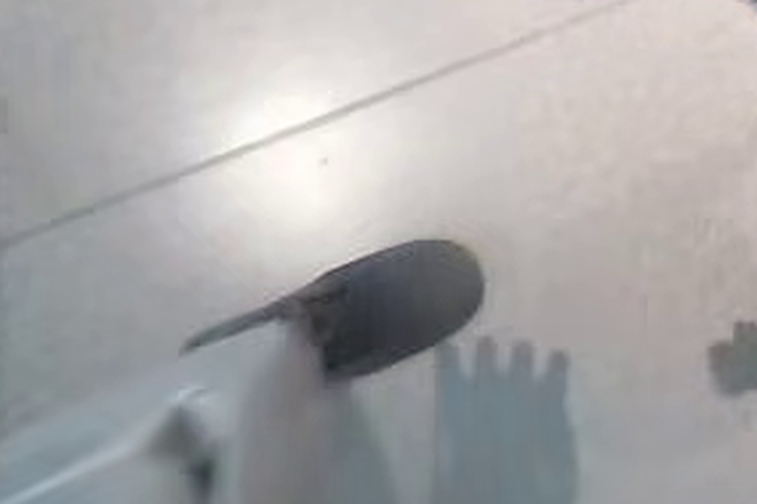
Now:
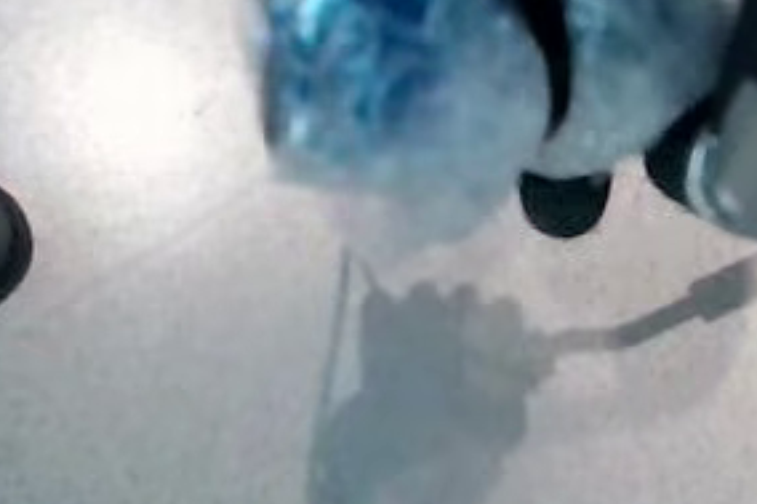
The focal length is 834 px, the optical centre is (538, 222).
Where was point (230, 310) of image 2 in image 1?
[612, 326]
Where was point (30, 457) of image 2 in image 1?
[502, 424]
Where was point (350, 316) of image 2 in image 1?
[689, 328]
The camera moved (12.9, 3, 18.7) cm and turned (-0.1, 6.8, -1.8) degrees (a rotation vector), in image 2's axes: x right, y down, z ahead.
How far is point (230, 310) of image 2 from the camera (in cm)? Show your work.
Match in image 1: (612, 326)
Lens distortion: small
Without the rotation = (612, 326) rotated by (0.1, -6.8, 1.8) degrees = (510, 325)
Disparity in x = 510 - 230 = 280 px
Pixels from centre = 510 - 538 = -28 px
Depth = (focal length * move right - pixels from centre * move ahead) / disparity = (834 * 12.9 - (-28) * 18.7) / 280 = (10758.6 - (-523.6)) / 280 = 11282.2 / 280 = 40.3 cm
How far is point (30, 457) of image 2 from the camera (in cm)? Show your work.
Match in image 1: (502, 424)
Lens distortion: small
Without the rotation = (502, 424) rotated by (0.1, -6.8, 1.8) degrees = (395, 422)
Disparity in x = 395 - 30 = 365 px
Pixels from centre = 395 - 538 = -143 px
Depth = (focal length * move right - pixels from centre * move ahead) / disparity = (834 * 12.9 - (-143) * 18.7) / 365 = (10758.6 - (-2674.1)) / 365 = 13432.7 / 365 = 36.8 cm
